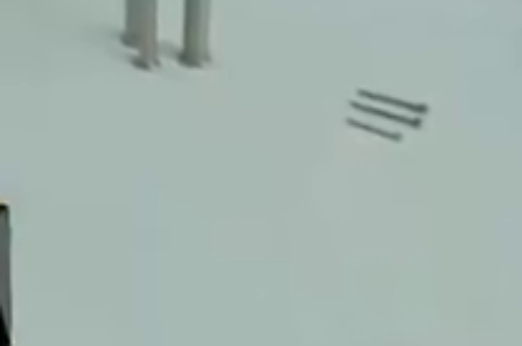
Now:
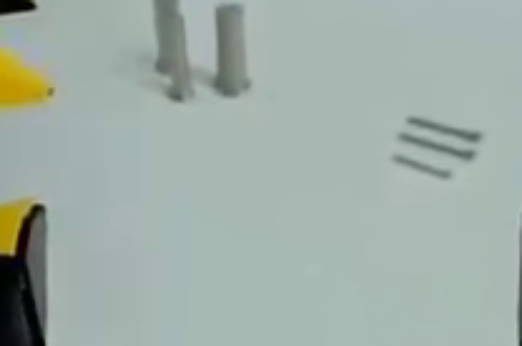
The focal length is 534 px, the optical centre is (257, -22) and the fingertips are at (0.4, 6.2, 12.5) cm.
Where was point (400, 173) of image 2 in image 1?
[351, 136]
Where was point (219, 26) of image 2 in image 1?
[187, 1]
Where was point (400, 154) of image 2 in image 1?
[351, 118]
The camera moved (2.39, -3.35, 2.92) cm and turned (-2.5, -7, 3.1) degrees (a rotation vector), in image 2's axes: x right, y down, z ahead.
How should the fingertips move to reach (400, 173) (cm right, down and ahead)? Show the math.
Same point in image 1: (351, 136)
Lens distortion: too large to triangulate
Depth by eye ≈ 29.5 cm
Right of the camera ≈ 8.5 cm
Down from the camera ≈ 11.6 cm
Offset = (right, down, depth) - fingertips = (8.5, 11.6, 29.5) - (0.4, 6.2, 12.5) = (8.1, 5.4, 17.0) cm
If I closed now, would that point be between the fingertips? no
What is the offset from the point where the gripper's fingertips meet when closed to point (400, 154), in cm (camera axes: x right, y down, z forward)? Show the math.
Same point in image 1: (351, 118)
Lens distortion: too large to triangulate
Depth by eye ≈ 31.1 cm
Right of the camera ≈ 8.9 cm
Down from the camera ≈ 10.9 cm
Offset = (right, down, depth) - fingertips = (8.9, 10.9, 31.1) - (0.4, 6.2, 12.5) = (8.5, 4.7, 18.6) cm
If I closed now, would that point be between the fingertips? no
